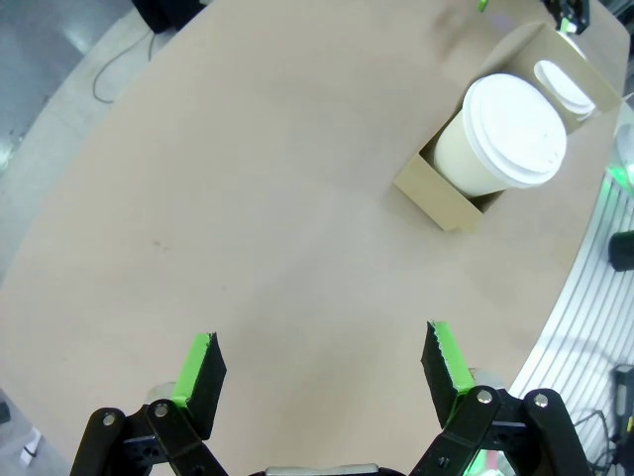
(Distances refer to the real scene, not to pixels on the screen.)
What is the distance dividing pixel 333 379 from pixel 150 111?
380 mm

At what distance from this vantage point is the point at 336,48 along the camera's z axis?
41.1 cm

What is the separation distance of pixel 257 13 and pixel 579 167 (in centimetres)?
50.0

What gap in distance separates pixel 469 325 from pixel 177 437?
36.8 centimetres

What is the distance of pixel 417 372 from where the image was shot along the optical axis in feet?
1.215

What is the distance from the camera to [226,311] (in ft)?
1.208

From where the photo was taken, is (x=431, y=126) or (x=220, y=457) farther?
(x=431, y=126)

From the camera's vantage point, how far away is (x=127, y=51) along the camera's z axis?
1.333 m

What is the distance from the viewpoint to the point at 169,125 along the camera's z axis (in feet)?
1.276

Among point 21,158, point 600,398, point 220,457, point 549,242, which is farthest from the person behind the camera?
point 21,158

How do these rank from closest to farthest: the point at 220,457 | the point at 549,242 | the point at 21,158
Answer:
the point at 220,457 → the point at 549,242 → the point at 21,158

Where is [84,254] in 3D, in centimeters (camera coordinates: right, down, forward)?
(-27.6, 1.3, 36.6)

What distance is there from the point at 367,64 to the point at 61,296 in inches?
18.67

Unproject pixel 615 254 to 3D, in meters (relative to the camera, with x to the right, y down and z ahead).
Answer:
(0.591, 0.022, 0.534)

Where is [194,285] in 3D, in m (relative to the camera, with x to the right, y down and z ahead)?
(-0.131, 0.045, 0.370)

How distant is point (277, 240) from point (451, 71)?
12.39 inches

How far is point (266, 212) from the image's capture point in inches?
15.06

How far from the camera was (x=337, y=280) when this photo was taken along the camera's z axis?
0.378m

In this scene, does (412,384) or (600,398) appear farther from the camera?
(600,398)

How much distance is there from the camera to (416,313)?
1.239ft

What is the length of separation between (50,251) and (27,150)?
144.5 cm

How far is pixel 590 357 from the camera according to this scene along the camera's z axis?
522mm

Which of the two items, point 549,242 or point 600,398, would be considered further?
point 600,398
